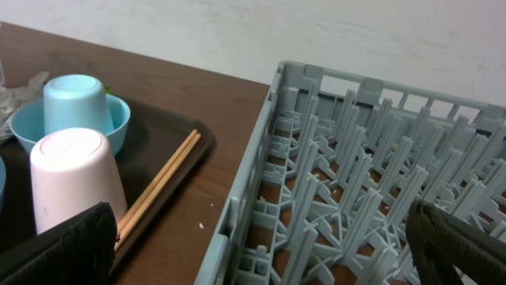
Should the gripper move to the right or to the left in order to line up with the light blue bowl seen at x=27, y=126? left
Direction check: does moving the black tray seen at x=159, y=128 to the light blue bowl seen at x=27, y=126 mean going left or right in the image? left
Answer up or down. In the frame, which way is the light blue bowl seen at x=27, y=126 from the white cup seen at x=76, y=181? up
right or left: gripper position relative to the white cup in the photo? right
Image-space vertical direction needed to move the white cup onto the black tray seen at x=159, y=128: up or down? up
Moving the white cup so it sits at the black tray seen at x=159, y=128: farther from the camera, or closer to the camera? farther
